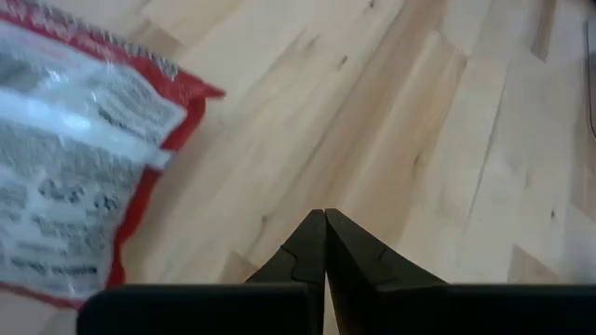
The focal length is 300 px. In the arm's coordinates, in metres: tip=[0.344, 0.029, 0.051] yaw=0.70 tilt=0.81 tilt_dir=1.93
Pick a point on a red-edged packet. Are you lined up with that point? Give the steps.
Red-edged packet: at (102, 105)
Going straight down, the gripper lands at: (281, 249)
Gap right in the image ≈ -0.087 m
Gap up in the image ≈ 0.046 m
Image right, in the arm's axes = (cos(yaw), sin(yaw)) = (cos(0.70), sin(0.70)) = (0.765, 0.644)
Image up, in the arm's axes = (-sin(yaw), cos(yaw)) = (-0.644, 0.765)
Move = gap right · image right + gap up · image up = -0.087 · (0.765, 0.644) + 0.046 · (-0.644, 0.765) = (-0.096, -0.021) m
Target = tip + move = (0.344, 0.029) + (-0.096, -0.021) = (0.248, 0.008) m
Length of the move = √((-0.096)² + (-0.021)²) = 0.098 m
Lined up (within 0.02 m)? 0.098 ≥ 0.02, so no
